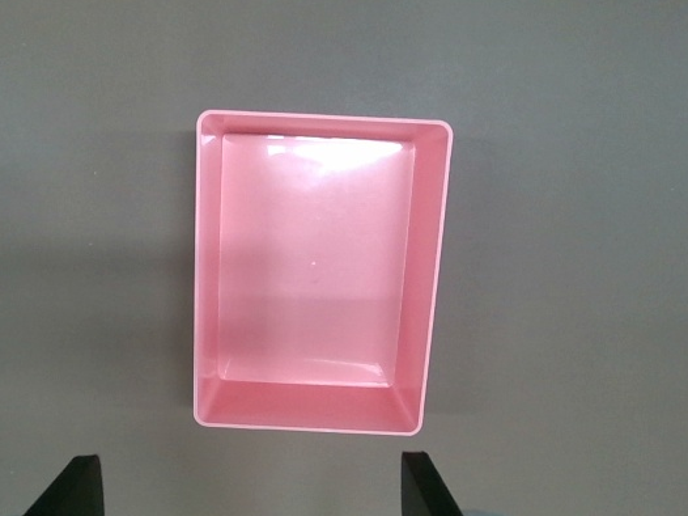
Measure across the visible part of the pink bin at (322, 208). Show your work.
Real size ≈ 24.6 cm
Edge pixels: (195, 267), (436, 279)
Apparent size = √((436 − 195)² + (279 − 267)²) = 241 px
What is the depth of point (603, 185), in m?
0.575
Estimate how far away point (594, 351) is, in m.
0.614
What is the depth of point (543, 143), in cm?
56.7
